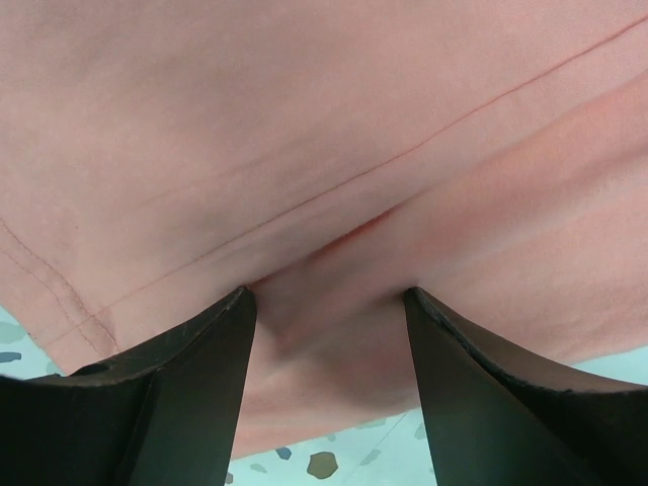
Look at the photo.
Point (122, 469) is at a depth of 62 millimeters.
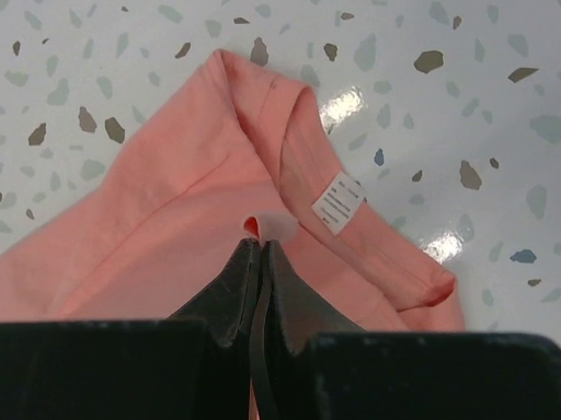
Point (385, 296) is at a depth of 281 millimeters.
